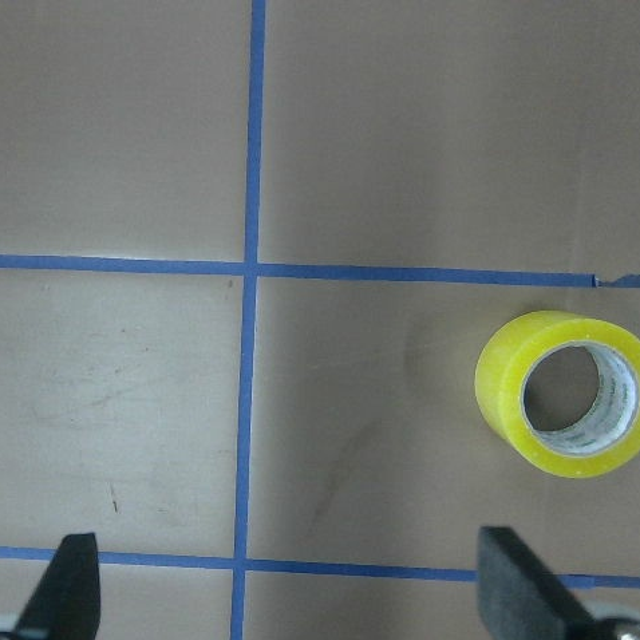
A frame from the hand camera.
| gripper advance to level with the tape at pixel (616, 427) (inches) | 10 |
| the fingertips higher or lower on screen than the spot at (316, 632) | higher |
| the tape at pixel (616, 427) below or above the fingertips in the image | above |
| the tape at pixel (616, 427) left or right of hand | right |
